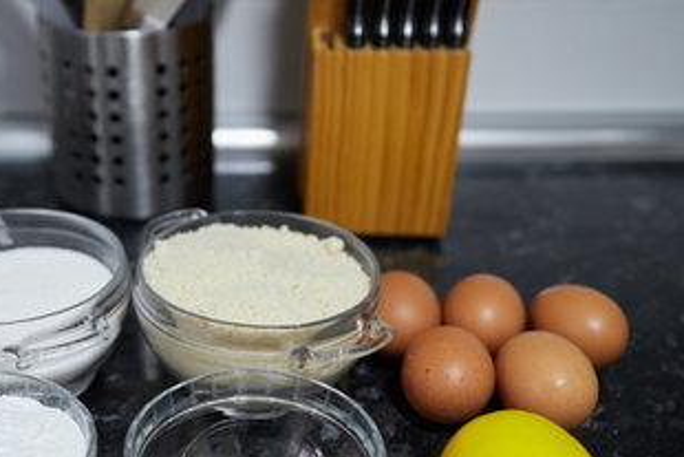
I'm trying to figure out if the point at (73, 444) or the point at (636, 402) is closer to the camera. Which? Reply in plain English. Closer: the point at (73, 444)
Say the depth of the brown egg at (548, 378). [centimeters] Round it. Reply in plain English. 63 cm or so.
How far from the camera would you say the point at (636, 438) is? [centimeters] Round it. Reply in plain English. It's roughly 66 cm from the lens.
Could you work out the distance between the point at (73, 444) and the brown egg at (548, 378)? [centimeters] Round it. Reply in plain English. My estimate is 23 cm.
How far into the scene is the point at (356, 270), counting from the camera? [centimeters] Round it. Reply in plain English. Roughly 68 cm.
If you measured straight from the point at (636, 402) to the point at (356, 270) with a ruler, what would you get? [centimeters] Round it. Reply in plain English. About 16 cm, straight-line.
